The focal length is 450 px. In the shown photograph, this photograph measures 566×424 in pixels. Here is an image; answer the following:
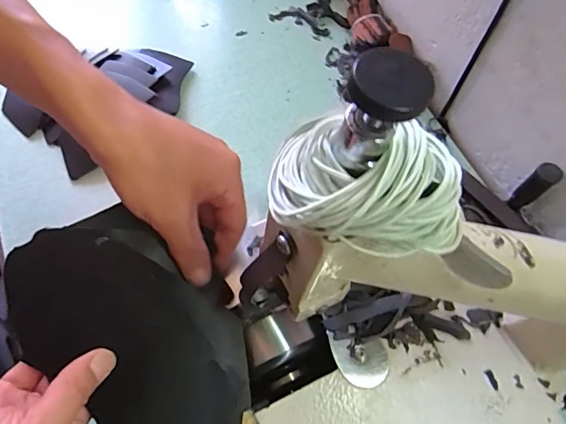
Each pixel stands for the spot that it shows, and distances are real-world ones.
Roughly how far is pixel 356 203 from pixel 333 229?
0.046 feet

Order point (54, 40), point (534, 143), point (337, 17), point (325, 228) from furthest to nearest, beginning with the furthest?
point (337, 17), point (534, 143), point (54, 40), point (325, 228)

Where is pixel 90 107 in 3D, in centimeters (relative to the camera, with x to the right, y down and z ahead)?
(-10.9, -5.9, 24.9)

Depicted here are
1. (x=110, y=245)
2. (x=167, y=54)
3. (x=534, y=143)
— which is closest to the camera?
(x=110, y=245)

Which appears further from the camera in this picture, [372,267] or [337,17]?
[337,17]

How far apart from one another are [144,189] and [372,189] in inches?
6.12

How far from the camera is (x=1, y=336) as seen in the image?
16.56 inches

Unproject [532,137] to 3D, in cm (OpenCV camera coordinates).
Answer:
(27.4, -8.2, 51.7)

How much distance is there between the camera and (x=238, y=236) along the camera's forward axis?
1.010ft

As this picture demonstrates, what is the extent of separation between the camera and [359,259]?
0.206 metres

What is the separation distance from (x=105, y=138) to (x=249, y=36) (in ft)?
1.493

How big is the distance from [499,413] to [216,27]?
22.75 inches

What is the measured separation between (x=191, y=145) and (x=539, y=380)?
0.284 metres

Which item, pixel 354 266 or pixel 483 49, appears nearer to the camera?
pixel 354 266

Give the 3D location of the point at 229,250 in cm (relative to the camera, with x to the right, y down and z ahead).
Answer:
(-3.7, 2.6, 31.3)

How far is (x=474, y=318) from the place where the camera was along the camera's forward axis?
0.334 metres

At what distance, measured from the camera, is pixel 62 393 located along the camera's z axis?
0.753ft

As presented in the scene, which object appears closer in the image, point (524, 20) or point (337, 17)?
point (524, 20)

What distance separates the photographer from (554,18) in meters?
0.440

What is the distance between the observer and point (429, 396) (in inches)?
11.99

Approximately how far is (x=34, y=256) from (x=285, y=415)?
0.186m

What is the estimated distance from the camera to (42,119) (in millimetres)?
536

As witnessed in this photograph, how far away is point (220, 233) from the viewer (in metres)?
0.311
